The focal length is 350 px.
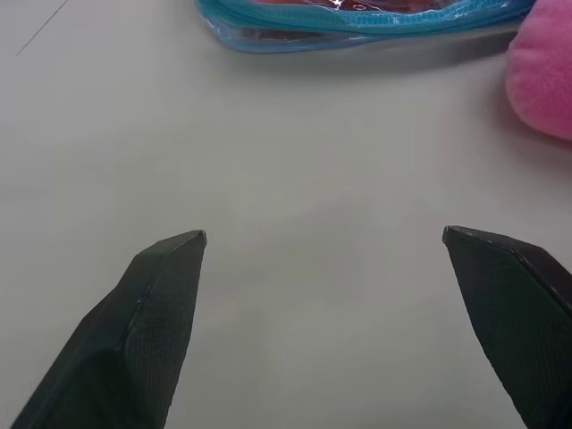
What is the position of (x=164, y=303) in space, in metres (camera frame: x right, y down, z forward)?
(-0.024, 0.018, 0.070)

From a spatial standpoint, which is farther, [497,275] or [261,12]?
[261,12]

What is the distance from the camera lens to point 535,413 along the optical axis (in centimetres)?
6.6

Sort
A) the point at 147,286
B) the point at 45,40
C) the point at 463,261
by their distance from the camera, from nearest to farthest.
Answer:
the point at 147,286, the point at 463,261, the point at 45,40

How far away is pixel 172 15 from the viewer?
23.6cm

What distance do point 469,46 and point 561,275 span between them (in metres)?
0.16

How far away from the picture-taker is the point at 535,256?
2.74 inches

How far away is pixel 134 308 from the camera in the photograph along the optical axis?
0.06 metres

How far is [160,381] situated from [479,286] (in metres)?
0.07

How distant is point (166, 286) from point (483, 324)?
2.83 inches

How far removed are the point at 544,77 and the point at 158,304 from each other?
17.2 centimetres

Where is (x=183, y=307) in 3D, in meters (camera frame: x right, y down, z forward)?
(-0.024, 0.021, 0.081)

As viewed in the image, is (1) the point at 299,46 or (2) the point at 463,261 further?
(1) the point at 299,46

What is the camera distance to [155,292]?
0.219ft

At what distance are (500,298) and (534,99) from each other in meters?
0.12

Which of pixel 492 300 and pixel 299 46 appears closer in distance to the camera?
pixel 492 300

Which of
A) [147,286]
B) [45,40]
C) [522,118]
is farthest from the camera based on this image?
[45,40]

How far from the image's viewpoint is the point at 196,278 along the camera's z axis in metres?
0.09

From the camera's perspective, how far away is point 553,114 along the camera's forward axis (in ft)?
0.48

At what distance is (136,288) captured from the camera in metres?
0.07

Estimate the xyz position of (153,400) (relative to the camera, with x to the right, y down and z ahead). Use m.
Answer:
(-0.025, 0.034, 0.064)

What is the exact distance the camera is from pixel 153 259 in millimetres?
73

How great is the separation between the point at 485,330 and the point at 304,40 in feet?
0.54
